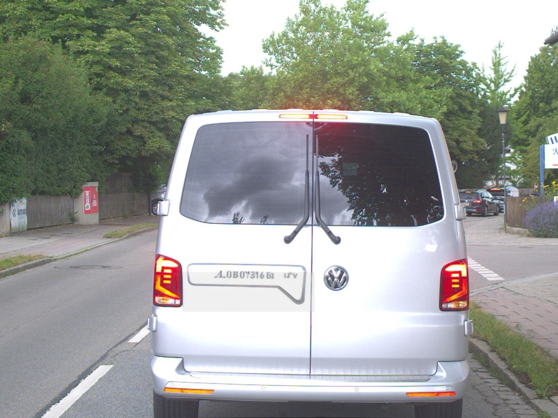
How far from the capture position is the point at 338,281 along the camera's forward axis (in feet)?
20.9

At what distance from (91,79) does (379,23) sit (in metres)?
41.1

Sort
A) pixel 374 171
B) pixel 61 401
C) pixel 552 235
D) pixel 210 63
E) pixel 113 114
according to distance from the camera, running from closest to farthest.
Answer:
pixel 374 171
pixel 61 401
pixel 552 235
pixel 113 114
pixel 210 63

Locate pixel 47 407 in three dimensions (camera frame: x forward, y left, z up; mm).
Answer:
(8292, 1599, -1367)

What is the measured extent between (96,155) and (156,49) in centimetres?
514

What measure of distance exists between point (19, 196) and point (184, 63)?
14.1 meters

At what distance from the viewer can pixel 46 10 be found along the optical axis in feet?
149

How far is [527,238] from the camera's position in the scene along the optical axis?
107 ft

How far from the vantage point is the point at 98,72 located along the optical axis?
4072 cm

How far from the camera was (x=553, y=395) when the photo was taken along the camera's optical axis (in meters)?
8.53

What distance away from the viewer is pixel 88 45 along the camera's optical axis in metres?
44.4

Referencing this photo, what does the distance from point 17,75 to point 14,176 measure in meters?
2.80

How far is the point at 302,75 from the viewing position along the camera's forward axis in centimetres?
7995

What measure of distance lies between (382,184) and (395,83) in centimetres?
7285

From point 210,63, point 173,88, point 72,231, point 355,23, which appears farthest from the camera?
point 355,23

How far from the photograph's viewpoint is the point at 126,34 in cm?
4418

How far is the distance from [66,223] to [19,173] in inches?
278

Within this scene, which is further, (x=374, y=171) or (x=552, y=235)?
(x=552, y=235)

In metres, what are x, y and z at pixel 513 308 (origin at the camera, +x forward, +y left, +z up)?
(14.02, -2.75, -1.17)

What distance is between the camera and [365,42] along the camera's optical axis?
3019 inches

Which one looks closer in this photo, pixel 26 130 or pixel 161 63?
pixel 26 130

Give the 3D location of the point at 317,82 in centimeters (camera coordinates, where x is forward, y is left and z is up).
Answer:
(7828, -253, 823)

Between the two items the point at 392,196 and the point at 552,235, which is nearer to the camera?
the point at 392,196
